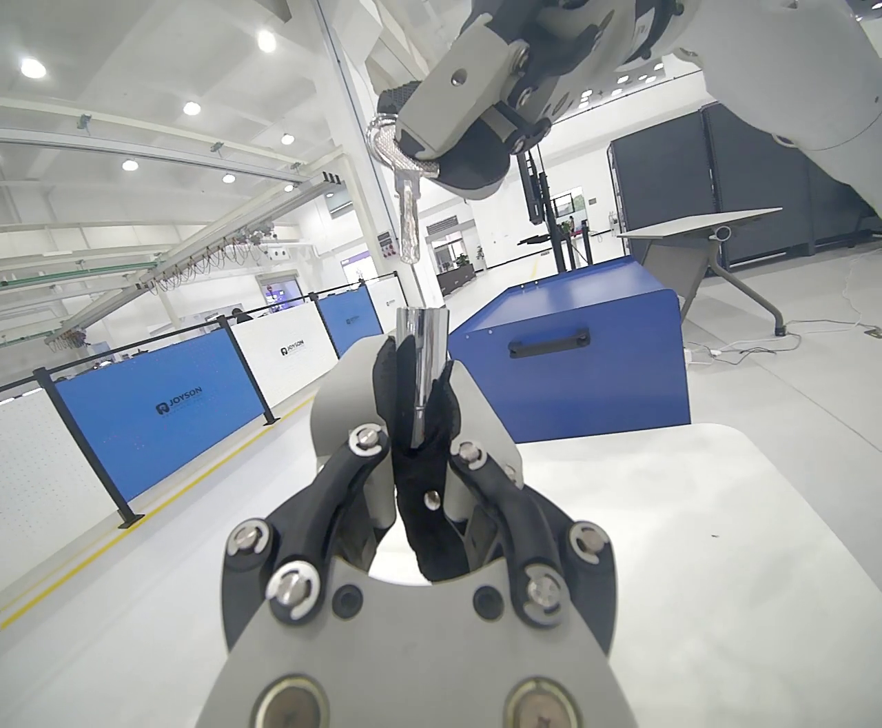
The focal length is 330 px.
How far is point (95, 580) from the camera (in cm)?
171.7
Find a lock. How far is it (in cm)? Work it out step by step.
Position in the image: (423, 360)
Edge pixels: (422, 307), (422, 440)
Size in the image = 440 - 307 = 133 px
Real size ~ 4.7 cm
Depth = focal length * real size / size in the image = 330 * 4.7 / 133 = 11.7 cm
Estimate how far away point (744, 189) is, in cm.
299.9
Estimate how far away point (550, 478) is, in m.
0.509
